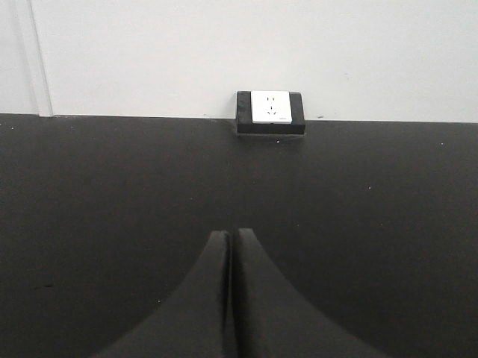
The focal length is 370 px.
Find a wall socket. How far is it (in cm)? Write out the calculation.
Pixel: (271, 104)
Edge pixels: (252, 107), (290, 107)
Size in the image = 290 − 252 = 38 px
True size ≈ 8.4 cm
Distance = focal length × true size / size in the image = 370 × 8.4 / 38 = 81.8 cm
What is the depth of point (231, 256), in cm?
10.7
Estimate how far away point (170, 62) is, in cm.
80.4
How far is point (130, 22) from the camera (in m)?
0.763
